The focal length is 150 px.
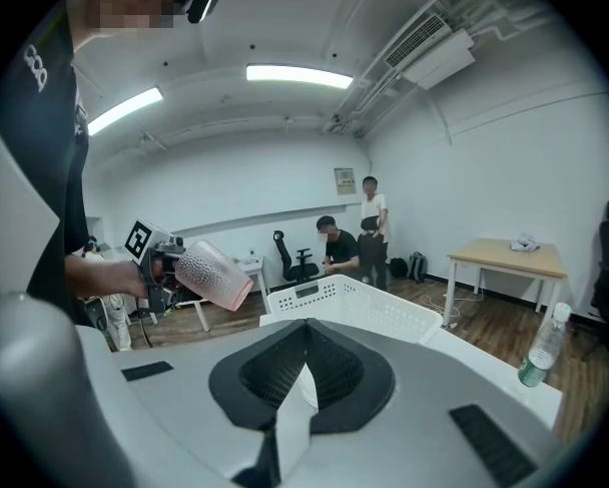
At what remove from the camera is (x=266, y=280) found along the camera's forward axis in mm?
2779

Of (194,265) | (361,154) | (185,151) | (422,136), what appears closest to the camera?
(194,265)

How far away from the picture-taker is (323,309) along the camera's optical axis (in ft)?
1.60

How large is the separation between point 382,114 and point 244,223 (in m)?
3.29

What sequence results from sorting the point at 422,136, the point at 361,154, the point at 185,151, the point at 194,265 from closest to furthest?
the point at 194,265
the point at 422,136
the point at 185,151
the point at 361,154

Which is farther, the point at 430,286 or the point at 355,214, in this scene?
the point at 355,214

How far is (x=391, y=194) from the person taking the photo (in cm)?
267.9

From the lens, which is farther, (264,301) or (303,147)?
(303,147)

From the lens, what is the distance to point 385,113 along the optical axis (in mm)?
2121

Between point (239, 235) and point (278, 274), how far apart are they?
1.01 metres

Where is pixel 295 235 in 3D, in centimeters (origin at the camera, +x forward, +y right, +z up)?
(286.0, -16.1, 15.2)

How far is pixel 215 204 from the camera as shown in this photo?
2442mm

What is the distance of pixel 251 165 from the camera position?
252.9 centimetres

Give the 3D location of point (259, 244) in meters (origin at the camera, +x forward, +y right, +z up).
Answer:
(2.713, -0.814, 0.001)

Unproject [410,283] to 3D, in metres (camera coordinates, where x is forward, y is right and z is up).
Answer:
(2.177, 1.751, -0.645)

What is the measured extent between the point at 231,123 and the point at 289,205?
1823mm

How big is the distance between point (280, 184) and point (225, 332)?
2524 millimetres

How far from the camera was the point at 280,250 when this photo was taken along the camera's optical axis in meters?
2.46

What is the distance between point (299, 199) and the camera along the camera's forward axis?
109.49 inches

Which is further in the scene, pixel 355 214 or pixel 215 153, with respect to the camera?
pixel 355 214

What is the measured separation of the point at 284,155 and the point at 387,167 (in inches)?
78.95

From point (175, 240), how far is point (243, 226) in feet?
8.37

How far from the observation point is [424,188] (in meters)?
1.98
